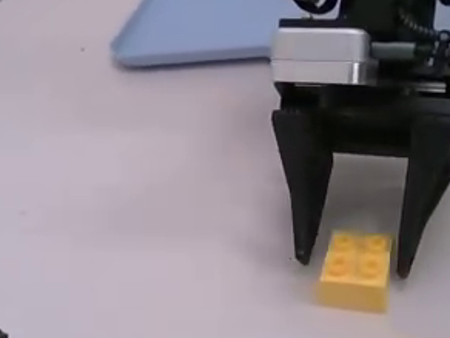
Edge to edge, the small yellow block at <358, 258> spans 3.1 cm.
